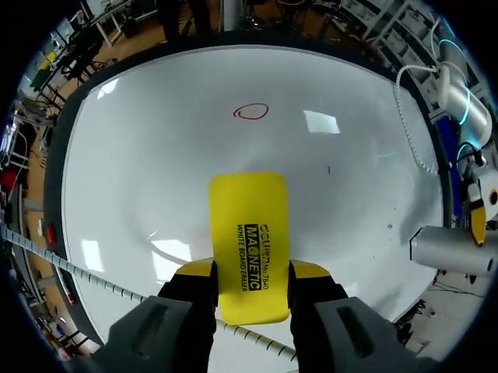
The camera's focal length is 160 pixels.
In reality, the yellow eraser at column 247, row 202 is 4.4 cm wide.
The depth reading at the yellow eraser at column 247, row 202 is 9.4 cm.
